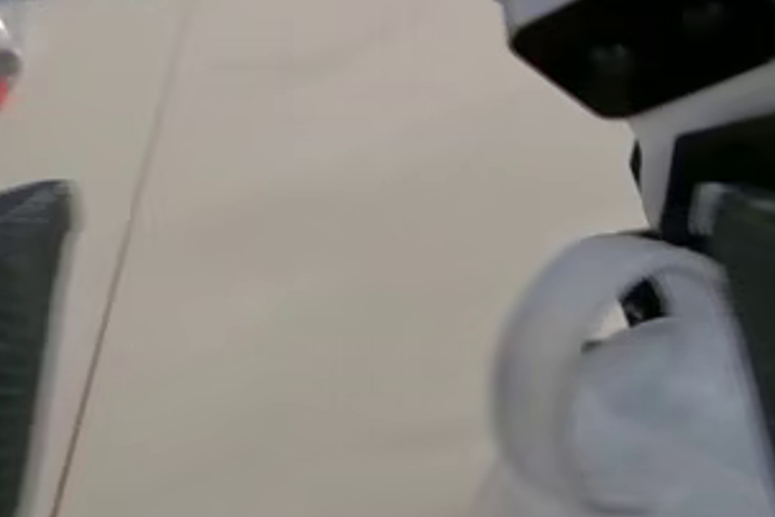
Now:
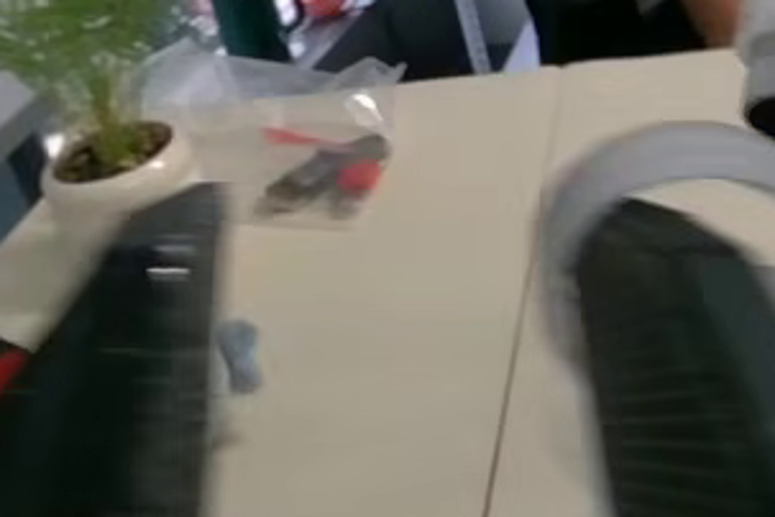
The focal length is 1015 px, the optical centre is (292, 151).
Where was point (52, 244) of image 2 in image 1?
out of view
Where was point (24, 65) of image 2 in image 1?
out of view
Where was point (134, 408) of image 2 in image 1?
on the gripper
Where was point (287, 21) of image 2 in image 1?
out of view
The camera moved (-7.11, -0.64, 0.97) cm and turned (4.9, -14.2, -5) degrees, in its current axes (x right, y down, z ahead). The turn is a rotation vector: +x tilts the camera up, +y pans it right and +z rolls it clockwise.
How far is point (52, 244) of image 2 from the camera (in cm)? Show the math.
Same point in image 1: out of view, so can't triangulate
Depth by eye ≈ 65.7 cm
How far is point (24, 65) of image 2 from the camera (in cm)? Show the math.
Same point in image 1: out of view, so can't triangulate
Depth by eye ≈ 55.2 cm
